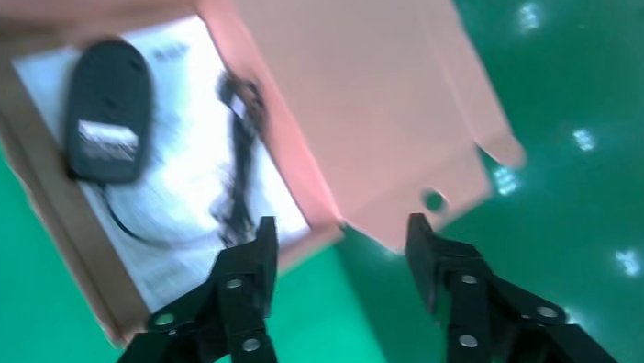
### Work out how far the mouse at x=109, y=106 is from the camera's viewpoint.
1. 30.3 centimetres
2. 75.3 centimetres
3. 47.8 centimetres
1

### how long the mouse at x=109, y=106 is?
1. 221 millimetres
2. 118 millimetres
2

